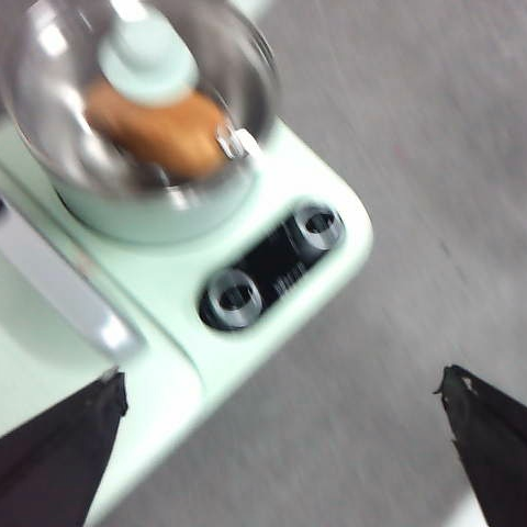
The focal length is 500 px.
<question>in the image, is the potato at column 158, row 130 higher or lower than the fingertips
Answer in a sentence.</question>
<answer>In the image, the potato at column 158, row 130 appears higher than the fingertips.</answer>
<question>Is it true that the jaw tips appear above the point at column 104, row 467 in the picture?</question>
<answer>Yes.</answer>
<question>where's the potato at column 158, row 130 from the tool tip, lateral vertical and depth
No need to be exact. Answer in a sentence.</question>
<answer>For the tool tip to get to the potato at column 158, row 130, move it 8 cm to the left, 4 cm up and 20 cm forward.</answer>
